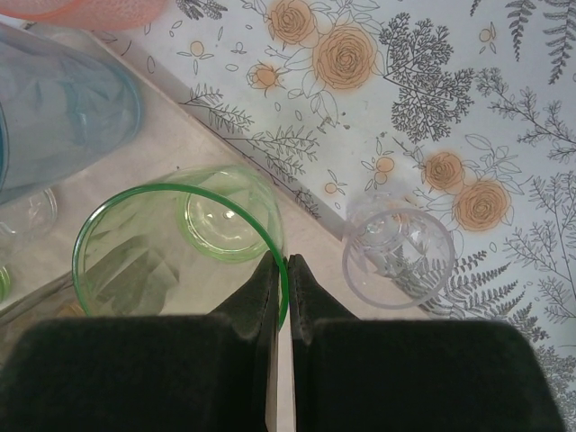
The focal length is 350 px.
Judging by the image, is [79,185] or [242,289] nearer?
[242,289]

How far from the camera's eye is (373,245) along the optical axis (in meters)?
0.27

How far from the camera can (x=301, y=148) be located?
0.25 m

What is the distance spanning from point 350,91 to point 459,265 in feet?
0.53

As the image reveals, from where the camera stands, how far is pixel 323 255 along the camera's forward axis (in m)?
0.28

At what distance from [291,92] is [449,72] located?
0.11 metres

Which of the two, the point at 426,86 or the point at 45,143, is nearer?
the point at 45,143

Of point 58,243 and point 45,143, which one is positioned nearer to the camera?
point 45,143

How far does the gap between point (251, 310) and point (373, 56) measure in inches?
8.10

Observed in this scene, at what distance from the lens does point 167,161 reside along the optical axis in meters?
0.26

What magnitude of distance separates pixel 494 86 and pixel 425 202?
9.0 centimetres

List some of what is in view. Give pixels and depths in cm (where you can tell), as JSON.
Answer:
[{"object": "small clear glass", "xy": [398, 247]}, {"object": "pale-pink tray", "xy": [171, 144], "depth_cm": 25.3}, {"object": "green glass", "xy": [180, 243]}]

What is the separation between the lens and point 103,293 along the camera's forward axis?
0.14 meters

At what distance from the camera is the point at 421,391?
0.101 ft

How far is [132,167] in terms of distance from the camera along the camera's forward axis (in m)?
0.26

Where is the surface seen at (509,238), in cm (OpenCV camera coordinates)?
(16.9, 1.8, 27.0)

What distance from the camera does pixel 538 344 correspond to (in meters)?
0.30

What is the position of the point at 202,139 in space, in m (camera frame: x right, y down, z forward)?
(-0.062, -0.053, 0.251)
